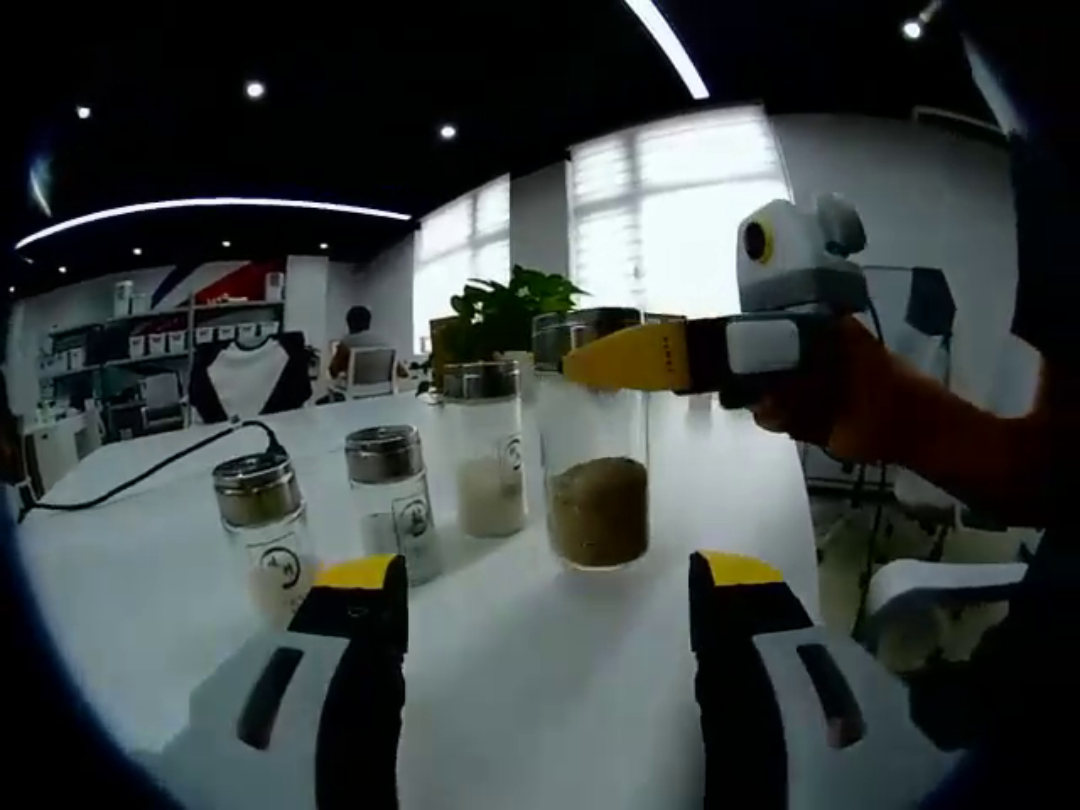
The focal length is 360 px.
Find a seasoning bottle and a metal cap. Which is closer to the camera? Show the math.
Seasoning bottle: at (481, 392), depth ≈ 22.6 cm
Metal cap: at (383, 454), depth ≈ 16.6 cm
Depths: 16.6 < 22.6
Closer to the camera: metal cap
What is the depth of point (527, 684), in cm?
11.0
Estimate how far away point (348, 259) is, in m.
4.558
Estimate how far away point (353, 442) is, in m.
0.167
